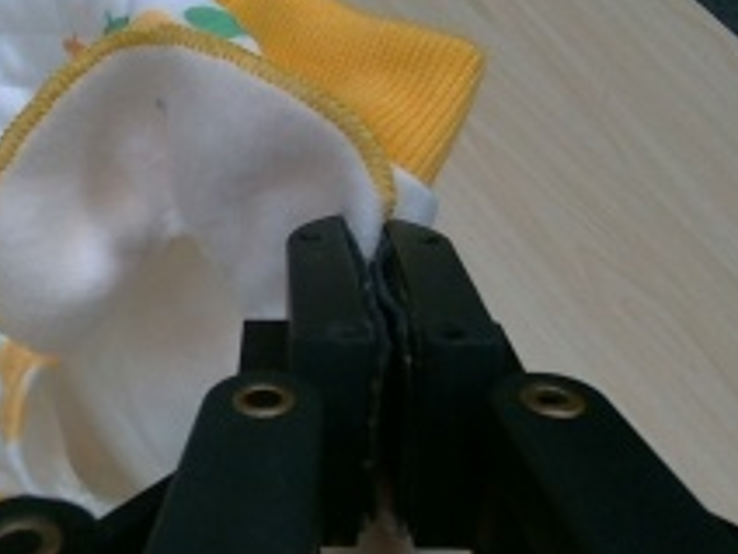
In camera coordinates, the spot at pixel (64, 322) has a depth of 11.9 centimeters.
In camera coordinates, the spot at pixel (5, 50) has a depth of 15.1 centimeters.
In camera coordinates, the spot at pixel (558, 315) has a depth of 30.1 centimeters.
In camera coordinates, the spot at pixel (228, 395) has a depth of 7.0 centimeters.
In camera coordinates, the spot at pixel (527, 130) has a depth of 33.8 centimeters.
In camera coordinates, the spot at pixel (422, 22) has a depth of 35.0 centimeters.
